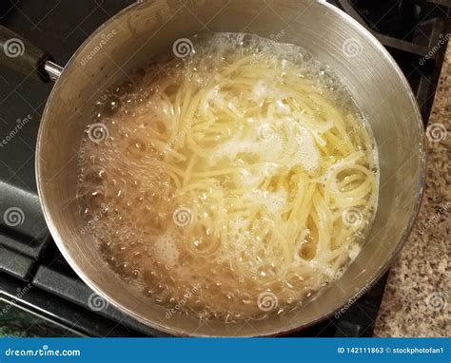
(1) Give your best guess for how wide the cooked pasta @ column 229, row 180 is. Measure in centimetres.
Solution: 21.0 centimetres.
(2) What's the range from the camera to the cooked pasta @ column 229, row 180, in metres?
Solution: 0.616 metres.
